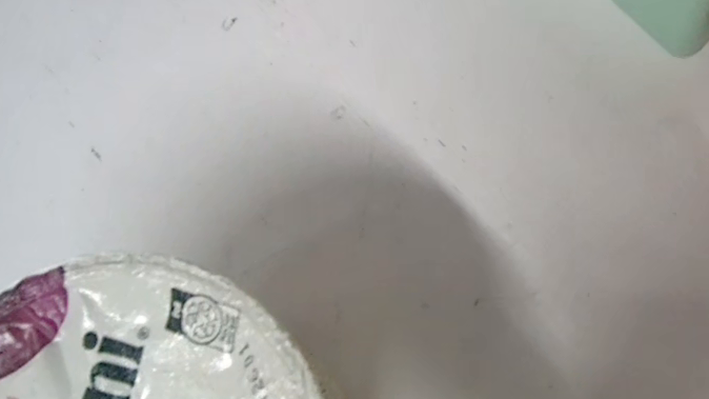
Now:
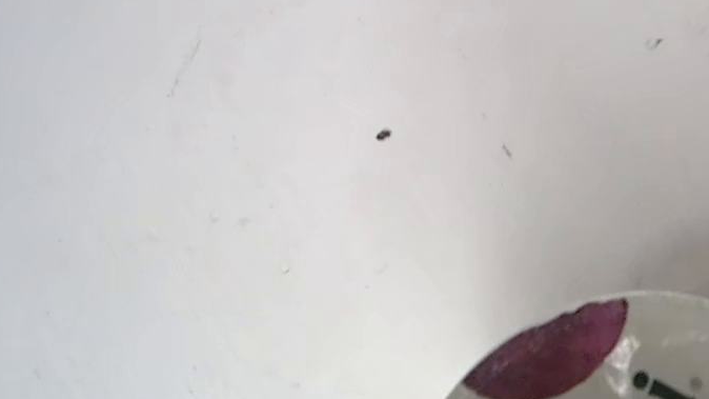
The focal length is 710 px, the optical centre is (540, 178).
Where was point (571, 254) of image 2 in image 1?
[162, 239]
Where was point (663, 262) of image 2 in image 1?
[251, 230]
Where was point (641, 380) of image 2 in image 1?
[90, 340]
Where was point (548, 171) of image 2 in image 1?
[135, 164]
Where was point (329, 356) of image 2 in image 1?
out of view
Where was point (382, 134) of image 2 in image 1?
out of view
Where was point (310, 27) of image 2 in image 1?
out of view
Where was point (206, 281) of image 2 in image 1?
out of view
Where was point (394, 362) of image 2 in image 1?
out of view
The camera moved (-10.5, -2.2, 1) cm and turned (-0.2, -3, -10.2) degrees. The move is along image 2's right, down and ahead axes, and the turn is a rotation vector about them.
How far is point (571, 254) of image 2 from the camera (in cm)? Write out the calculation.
Match in image 1: (162, 239)
Lens distortion: small
Corrected for the turn = (162, 239) rotated by (0.2, 3, 10.2) degrees = (204, 172)
Disparity in x = 204 - 571 = -367 px
Pixels from centre = 204 - 540 = -336 px
Depth = (focal length * move right - pixels from centre * move ahead) / disparity = (710 * (-10.5) - (-336) * 1) / (-367) = (-7455 - (-336)) / (-367) = -7119 / (-367) = 19.4 cm
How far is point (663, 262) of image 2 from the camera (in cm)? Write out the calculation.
Match in image 1: (251, 230)
Lens distortion: small
Corrected for the turn = (251, 230) rotated by (0.2, 3, 10.2) degrees = (289, 179)
Disparity in x = 289 - 663 = -374 px
Pixels from centre = 289 - 540 = -251 px
Depth = (focal length * move right - pixels from centre * move ahead) / disparity = (710 * (-10.5) - (-251) * 1) / (-374) = (-7455 - (-251)) / (-374) = -7204 / (-374) = 19.3 cm
